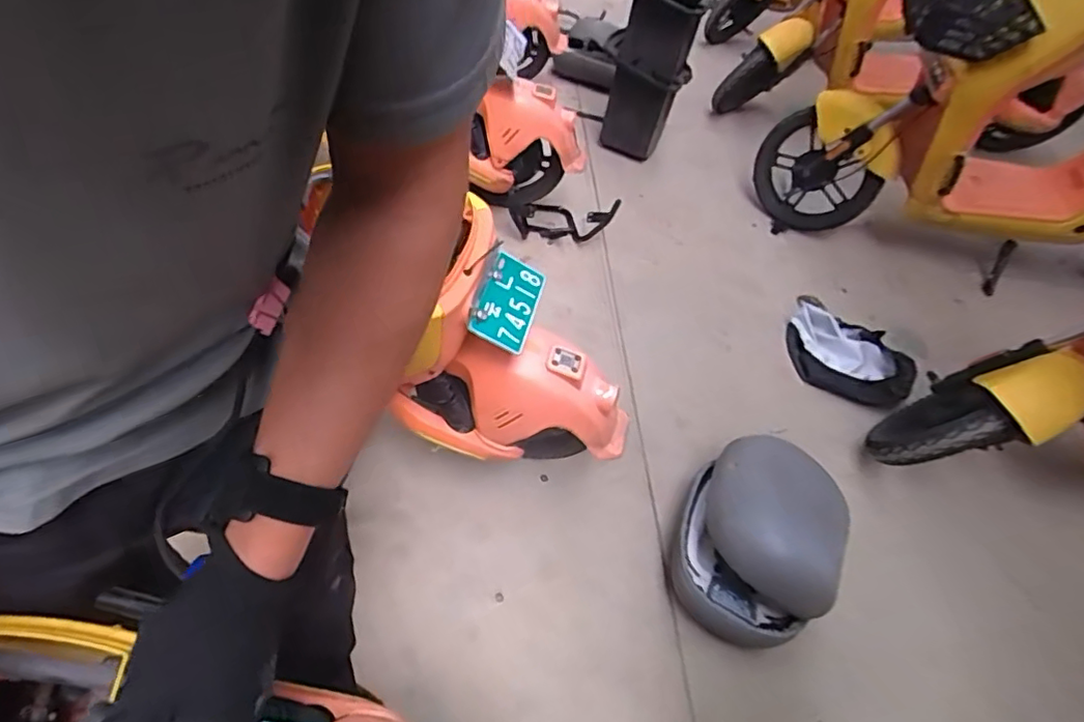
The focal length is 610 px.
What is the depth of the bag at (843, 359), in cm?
157.6
